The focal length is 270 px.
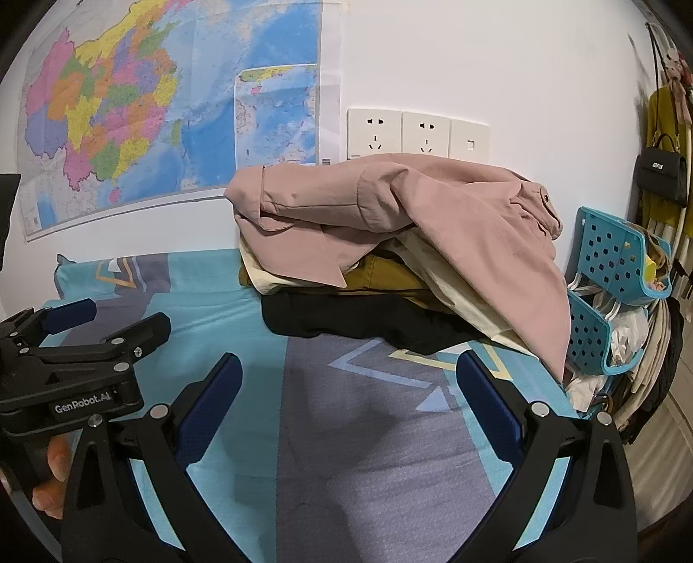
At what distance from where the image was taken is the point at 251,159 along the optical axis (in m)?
0.355

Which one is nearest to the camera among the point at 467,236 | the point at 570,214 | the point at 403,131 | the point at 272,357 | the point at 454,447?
the point at 454,447

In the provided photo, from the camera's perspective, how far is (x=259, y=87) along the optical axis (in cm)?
30.0

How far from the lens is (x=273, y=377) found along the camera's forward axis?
244 millimetres

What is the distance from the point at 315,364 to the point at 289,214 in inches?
6.08

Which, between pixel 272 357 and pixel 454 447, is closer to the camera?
pixel 454 447

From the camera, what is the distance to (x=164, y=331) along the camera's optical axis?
0.126m

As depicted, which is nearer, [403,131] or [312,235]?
[312,235]

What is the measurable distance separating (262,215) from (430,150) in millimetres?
268

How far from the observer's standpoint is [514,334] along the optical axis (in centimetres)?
25.0

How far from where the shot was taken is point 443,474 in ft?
0.498

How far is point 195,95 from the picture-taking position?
290mm

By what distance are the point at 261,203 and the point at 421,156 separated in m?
0.231

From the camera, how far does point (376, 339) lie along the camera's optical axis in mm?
290

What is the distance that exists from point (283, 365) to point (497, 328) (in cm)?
22.8

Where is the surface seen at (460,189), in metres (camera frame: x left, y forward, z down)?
(-0.114, 0.237, -0.092)

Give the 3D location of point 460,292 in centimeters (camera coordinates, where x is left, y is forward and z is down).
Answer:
(-11.4, 24.8, 1.0)

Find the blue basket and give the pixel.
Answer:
(614, 259)
